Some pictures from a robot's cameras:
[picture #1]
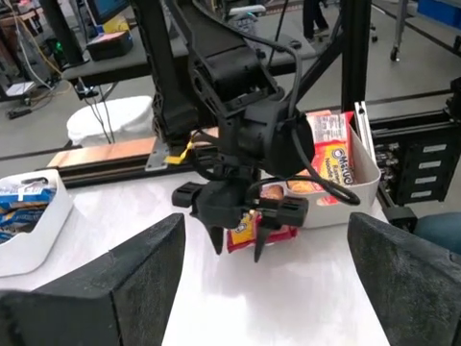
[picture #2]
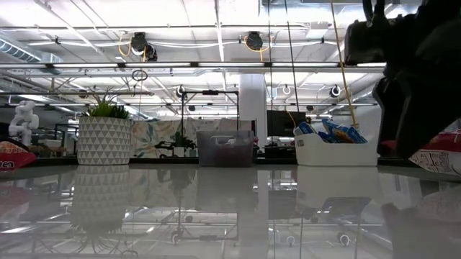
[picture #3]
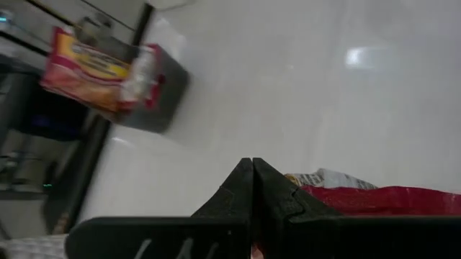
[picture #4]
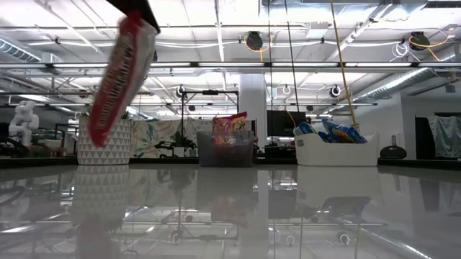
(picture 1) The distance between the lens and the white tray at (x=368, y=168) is 48.7 centimeters.
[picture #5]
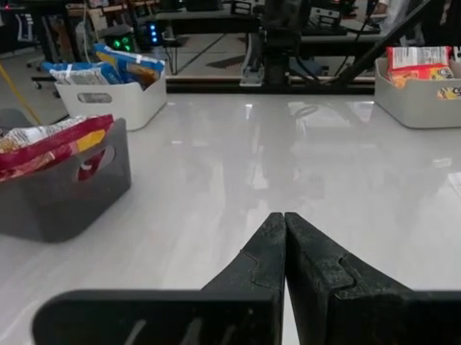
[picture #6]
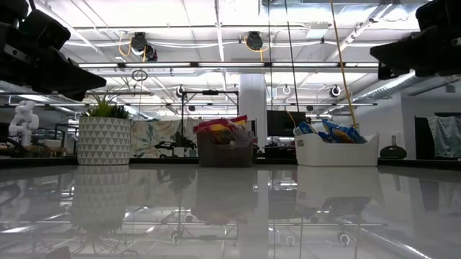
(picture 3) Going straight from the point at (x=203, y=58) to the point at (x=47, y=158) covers 276.8 centimeters.
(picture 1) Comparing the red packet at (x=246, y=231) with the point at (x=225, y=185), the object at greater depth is the red packet at (x=246, y=231).
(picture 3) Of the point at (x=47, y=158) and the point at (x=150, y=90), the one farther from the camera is the point at (x=47, y=158).
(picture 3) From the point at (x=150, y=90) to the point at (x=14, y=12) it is 351.8 centimeters.
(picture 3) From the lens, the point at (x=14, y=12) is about 262.8 centimeters away.
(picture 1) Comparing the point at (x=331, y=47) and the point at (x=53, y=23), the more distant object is the point at (x=53, y=23).
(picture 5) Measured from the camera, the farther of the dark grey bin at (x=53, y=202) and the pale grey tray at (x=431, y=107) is the pale grey tray.
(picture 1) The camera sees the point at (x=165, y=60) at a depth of 54.9 centimeters.
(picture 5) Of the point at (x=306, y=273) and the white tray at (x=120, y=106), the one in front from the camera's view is the point at (x=306, y=273).
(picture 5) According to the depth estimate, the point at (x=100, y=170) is 33.2 centimeters from the camera.
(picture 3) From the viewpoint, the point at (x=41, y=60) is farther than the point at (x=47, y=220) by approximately 50.5 centimeters.
